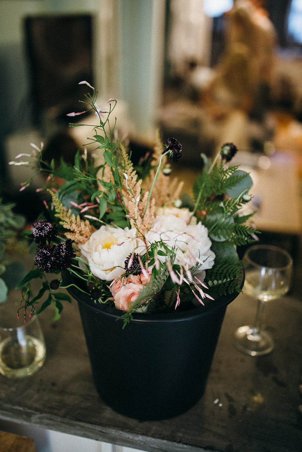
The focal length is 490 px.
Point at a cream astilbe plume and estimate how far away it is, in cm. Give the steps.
Pixel: (135, 198)
Edge pixels: (121, 144), (143, 235)
Span in the image = √((143 - 121)² + (235 - 144)²) = 94 px
Physical span ≈ 13.4 cm
Distance = focal length × physical span / span in the image = 490 × 13.4 / 94 = 69.9 cm
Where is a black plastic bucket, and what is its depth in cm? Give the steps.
Pixel: (151, 355)
Edge pixels: (88, 350), (210, 360)
Span in the image = √((210 - 88)² + (360 - 350)²) = 122 px
Physical span ≈ 18.5 cm
Distance = focal length × physical span / span in the image = 490 × 18.5 / 122 = 74.3 cm
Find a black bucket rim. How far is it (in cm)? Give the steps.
Pixel: (147, 317)
Edge pixels: (67, 291), (229, 303)
Span in the image = √((229 - 67)² + (303 - 291)²) = 162 px
Physical span ≈ 22.3 cm
Distance = focal length × physical span / span in the image = 490 × 22.3 / 162 = 67.5 cm
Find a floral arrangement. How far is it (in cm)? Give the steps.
Pixel: (137, 226)
Edge pixels: (35, 222), (254, 231)
Span in the image = √((254 - 35)² + (231 - 222)²) = 219 px
Physical span ≈ 32.2 cm
Distance = focal length × physical span / span in the image = 490 × 32.2 / 219 = 72.0 cm
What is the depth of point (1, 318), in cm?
87.8
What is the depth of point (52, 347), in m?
0.955
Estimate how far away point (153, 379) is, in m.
0.750
